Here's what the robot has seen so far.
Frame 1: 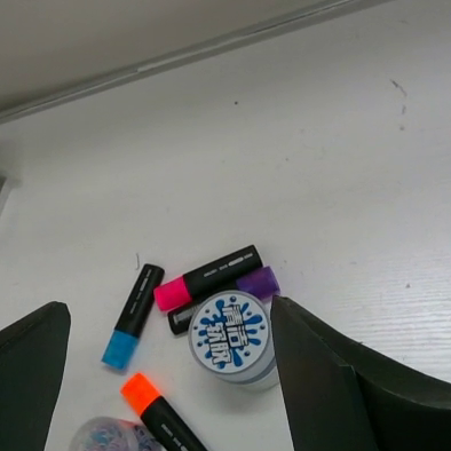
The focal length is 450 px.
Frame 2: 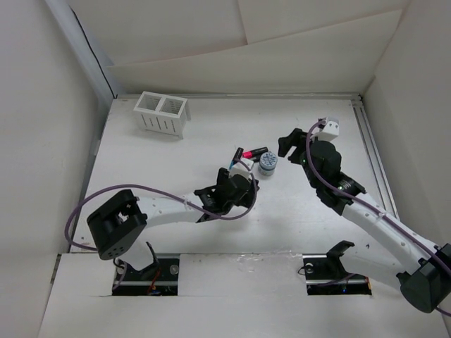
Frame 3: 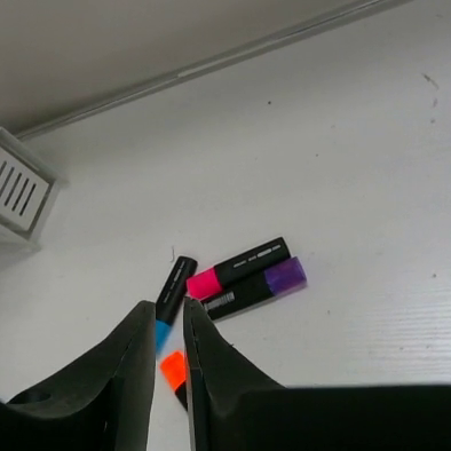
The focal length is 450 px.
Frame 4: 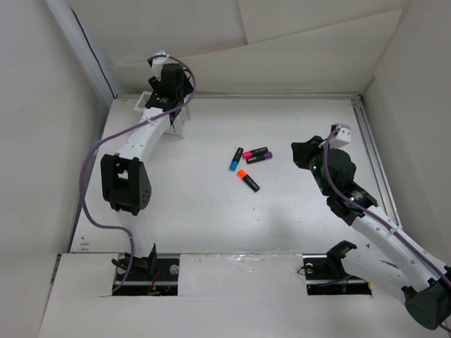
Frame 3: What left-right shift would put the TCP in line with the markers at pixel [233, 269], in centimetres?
5.3 to the right
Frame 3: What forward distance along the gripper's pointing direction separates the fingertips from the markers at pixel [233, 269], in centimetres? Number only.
18.3
